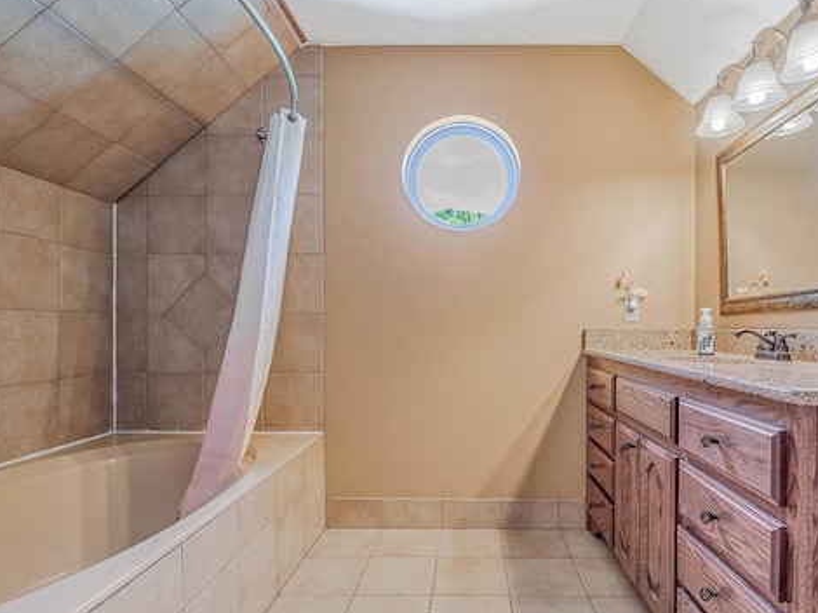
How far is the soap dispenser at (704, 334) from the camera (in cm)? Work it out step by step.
Edges: (705, 307), (705, 355)
True span ≈ 18.2 cm
Span in the image = 355 - 307 = 48 px
Focal length ≈ 470 px
Depth = focal length × true span / span in the image = 470 × 18.2 / 48 = 178.2 cm
